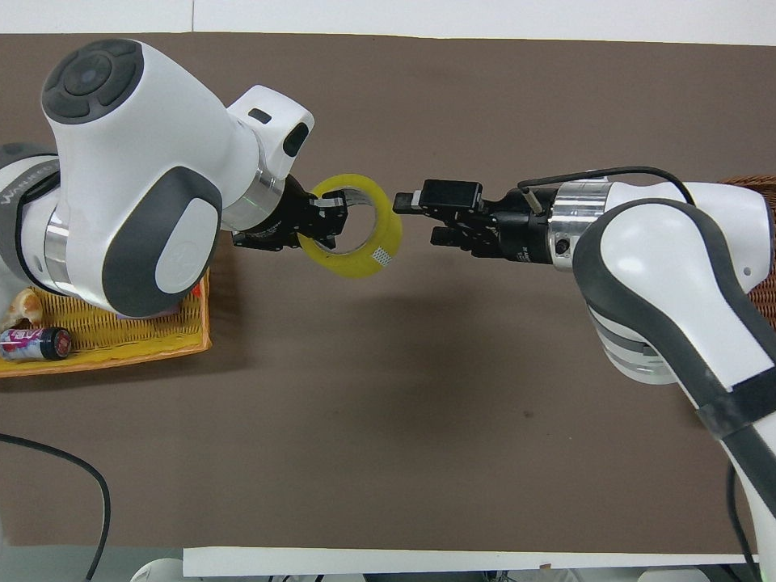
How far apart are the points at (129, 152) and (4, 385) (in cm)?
71.0
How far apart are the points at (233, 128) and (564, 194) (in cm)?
29.0
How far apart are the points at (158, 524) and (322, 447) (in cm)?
26.1
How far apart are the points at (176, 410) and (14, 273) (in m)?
0.485
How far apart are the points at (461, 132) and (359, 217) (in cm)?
21.1
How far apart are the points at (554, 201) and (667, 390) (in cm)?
47.3
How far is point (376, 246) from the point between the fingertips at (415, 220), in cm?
5.6
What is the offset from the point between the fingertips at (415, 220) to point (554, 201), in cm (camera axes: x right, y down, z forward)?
13.1, -0.2, -11.6
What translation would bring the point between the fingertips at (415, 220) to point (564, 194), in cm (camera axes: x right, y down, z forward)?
14.0, -0.9, -11.6
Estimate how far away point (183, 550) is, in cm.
81.2
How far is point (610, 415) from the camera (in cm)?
83.8
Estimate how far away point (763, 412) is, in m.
0.315
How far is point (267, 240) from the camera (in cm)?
54.1
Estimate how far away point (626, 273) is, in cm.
36.3
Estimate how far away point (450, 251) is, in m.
0.854
